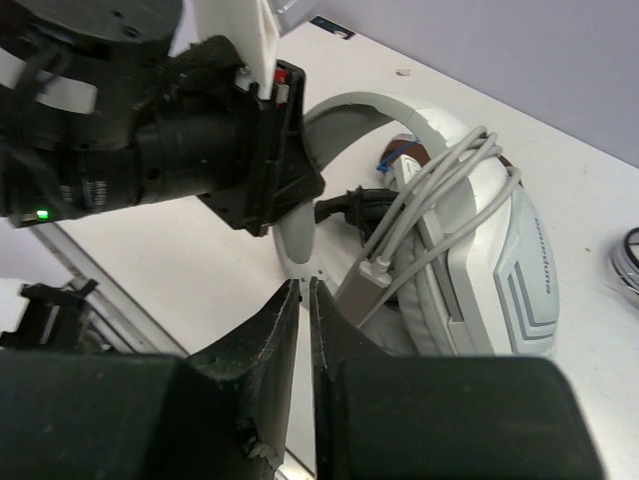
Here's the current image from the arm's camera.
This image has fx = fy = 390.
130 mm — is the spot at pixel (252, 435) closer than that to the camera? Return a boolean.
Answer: true
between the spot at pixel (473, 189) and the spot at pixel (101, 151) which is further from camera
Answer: spot at pixel (473, 189)
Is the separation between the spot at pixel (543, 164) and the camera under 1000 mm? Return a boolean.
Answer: true
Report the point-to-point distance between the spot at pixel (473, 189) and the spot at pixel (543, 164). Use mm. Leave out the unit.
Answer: 581
